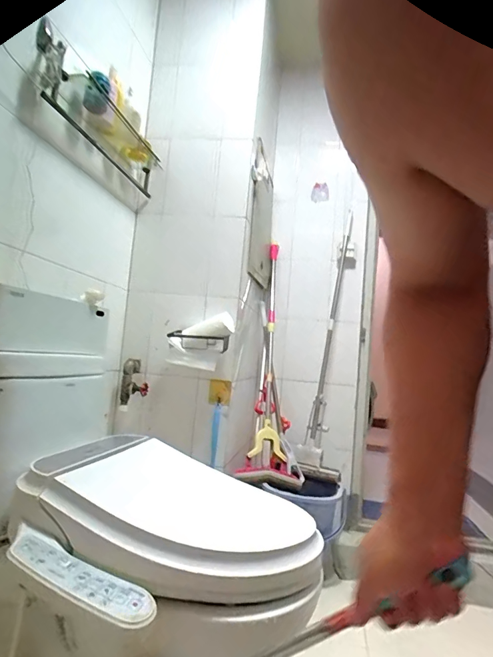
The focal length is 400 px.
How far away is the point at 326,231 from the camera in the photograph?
85.69 inches

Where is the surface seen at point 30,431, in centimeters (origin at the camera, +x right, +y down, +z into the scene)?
(-41.9, 19.9, 77.4)

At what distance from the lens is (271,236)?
206.6cm

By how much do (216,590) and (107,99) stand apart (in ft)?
4.14

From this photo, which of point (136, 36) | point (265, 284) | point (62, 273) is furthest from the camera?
point (265, 284)

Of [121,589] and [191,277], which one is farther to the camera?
[191,277]

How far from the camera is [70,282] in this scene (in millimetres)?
1262

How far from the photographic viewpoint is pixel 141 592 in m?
0.54

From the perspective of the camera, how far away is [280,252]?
6.864 feet

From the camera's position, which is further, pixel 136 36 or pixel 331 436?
pixel 331 436

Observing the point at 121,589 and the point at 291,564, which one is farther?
the point at 291,564

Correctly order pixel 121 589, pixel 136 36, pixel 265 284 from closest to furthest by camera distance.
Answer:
1. pixel 121 589
2. pixel 136 36
3. pixel 265 284

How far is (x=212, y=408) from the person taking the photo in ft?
4.87

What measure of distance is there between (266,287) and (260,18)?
3.699 ft

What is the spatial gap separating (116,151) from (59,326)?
85.8cm

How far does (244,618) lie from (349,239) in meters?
1.79

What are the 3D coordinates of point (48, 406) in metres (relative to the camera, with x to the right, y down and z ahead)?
(-0.395, 0.155, 0.799)

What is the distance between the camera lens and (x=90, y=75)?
1.12 meters

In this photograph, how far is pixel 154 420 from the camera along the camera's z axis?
1502mm

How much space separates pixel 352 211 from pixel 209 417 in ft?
4.23

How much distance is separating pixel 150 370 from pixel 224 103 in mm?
1093

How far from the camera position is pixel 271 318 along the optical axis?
1881 mm

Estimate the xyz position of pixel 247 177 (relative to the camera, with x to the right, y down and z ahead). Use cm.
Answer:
(0.4, -58.5, 155.0)
